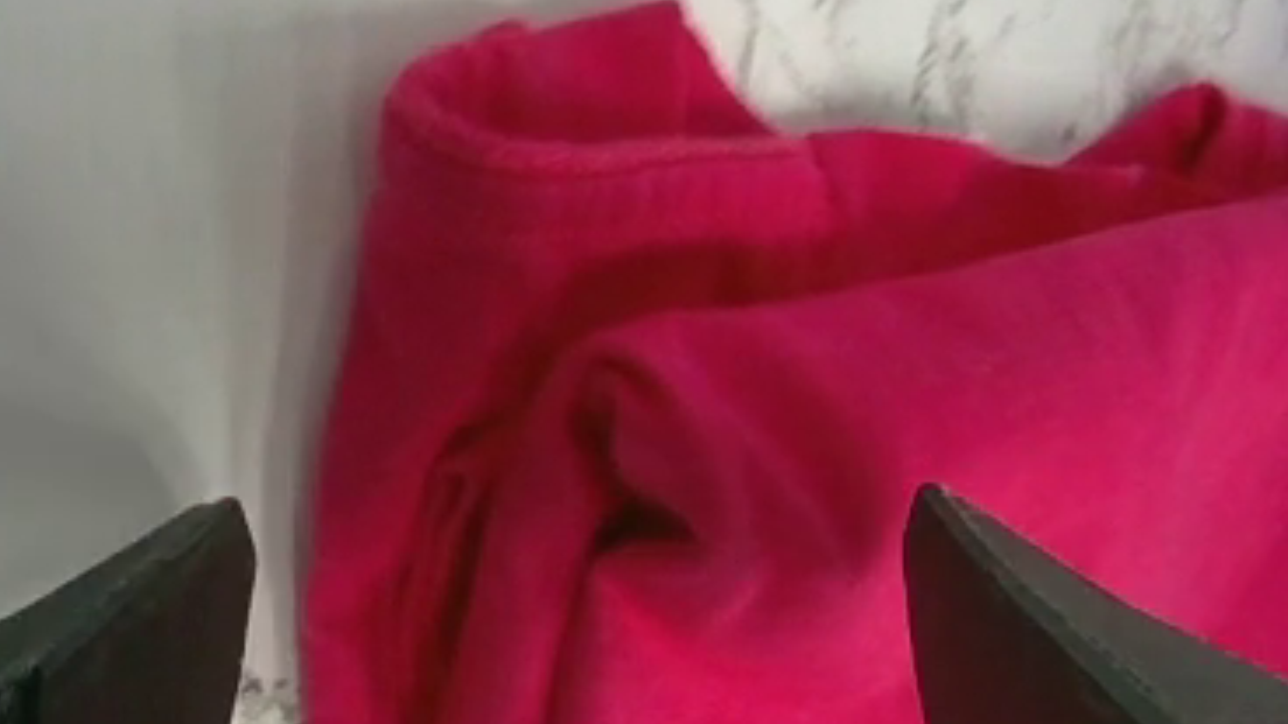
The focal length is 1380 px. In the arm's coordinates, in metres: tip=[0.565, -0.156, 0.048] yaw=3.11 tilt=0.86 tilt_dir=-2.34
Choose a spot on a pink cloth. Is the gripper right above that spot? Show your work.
Pink cloth: pixel (673, 341)
Where the gripper would land: (496, 494)
Gap right in the image ≈ 0.018 m
Gap up in the image ≈ 0.018 m
Image right, in the arm's axes = (cos(yaw), sin(yaw)) = (cos(3.11), sin(3.11)) = (-1.000, 0.032)
Image up, in the arm's axes = (-sin(yaw), cos(yaw)) = (-0.032, -1.000)
Move = gap right × image right + gap up × image up = 0.018 × (-1.000, 0.032) + 0.018 × (-0.032, -1.000) = (-0.019, -0.017) m
New position = tip + move = (0.565, -0.156) + (-0.019, -0.017) = (0.546, -0.173) m
Distance to move = √((-0.019)² + (-0.017)²) = 0.025 m
Lined up (within 0.02 m)? 0.025 ≥ 0.02, so no
